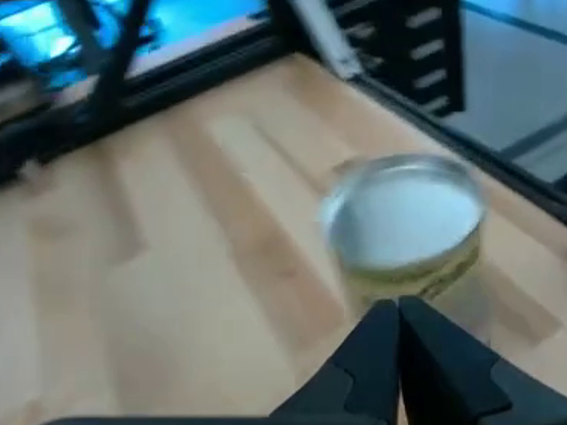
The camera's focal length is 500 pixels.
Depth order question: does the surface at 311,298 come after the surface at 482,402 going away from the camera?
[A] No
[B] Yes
B
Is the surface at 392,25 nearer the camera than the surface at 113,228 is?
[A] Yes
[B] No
B
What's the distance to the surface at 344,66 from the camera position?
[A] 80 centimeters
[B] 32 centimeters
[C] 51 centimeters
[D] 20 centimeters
C
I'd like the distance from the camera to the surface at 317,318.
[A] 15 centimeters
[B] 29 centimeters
B
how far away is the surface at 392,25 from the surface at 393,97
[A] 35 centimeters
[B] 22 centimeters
B
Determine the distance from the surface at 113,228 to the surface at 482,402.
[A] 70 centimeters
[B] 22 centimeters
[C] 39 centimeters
C
